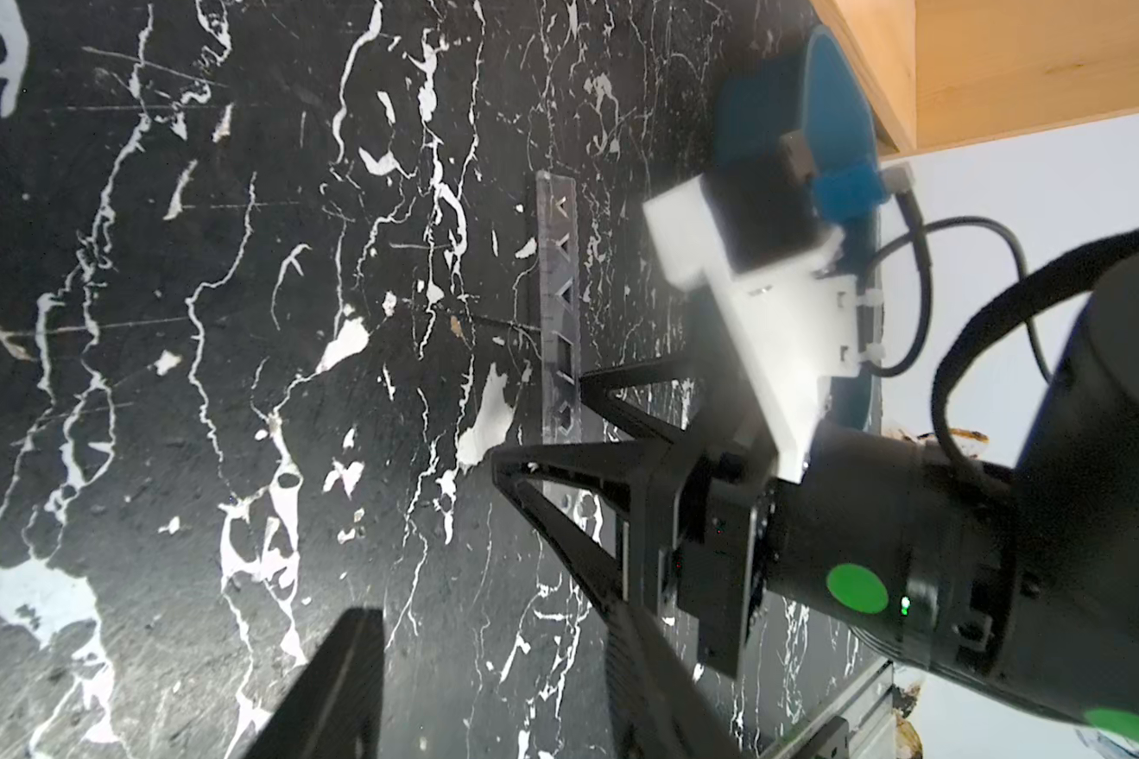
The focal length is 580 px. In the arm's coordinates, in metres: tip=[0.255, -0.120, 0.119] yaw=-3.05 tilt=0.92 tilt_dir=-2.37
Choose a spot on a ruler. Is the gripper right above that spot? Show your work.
Ruler: pixel (557, 270)
Where the gripper would land: (238, 508)
Error right in the picture ≈ 0.146 m
Error up in the picture ≈ 0.079 m
Picture right, in the arm's axes = (cos(yaw), sin(yaw)) = (cos(-3.05), sin(-3.05)) = (-0.996, -0.091)
Picture up, in the arm's axes = (-sin(yaw), cos(yaw)) = (0.091, -0.996)
Move = error right · picture right + error up · picture up = 0.146 · (-0.996, -0.091) + 0.079 · (0.091, -0.996) = (-0.138, -0.092) m
New position = tip + move = (0.255, -0.120) + (-0.138, -0.092) = (0.117, -0.212) m
Length of the move = √((-0.138)² + (-0.092)²) = 0.166 m
Lined up (within 0.02 m)? 0.166 ≥ 0.02, so no
